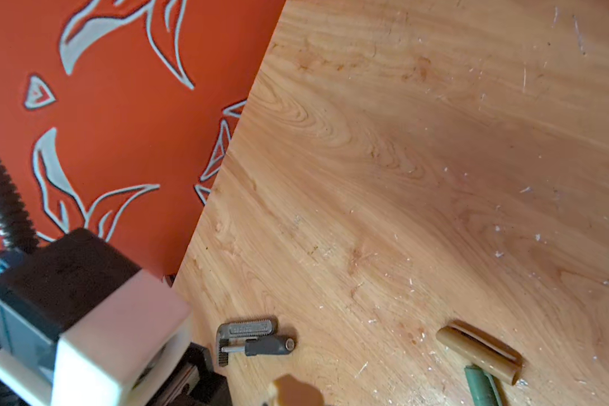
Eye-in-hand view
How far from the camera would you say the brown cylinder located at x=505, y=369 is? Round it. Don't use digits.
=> twenty-five centimetres
